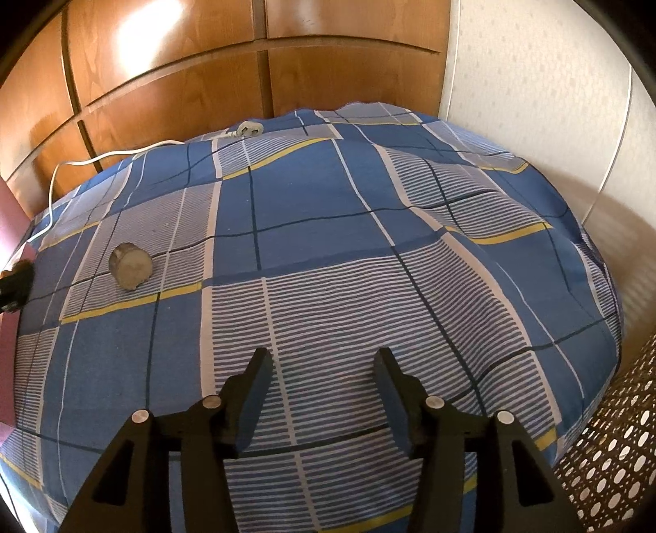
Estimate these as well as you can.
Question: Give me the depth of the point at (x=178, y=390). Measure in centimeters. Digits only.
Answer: 11.1

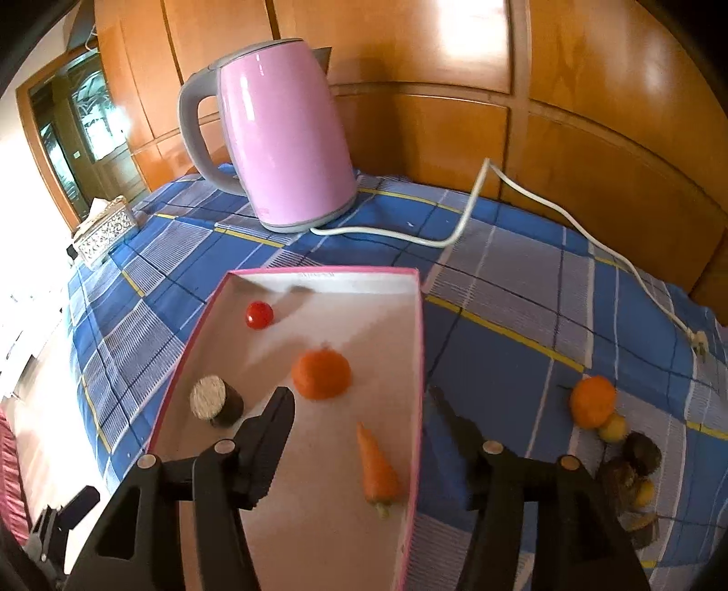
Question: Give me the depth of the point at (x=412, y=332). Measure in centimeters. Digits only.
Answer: 22.1

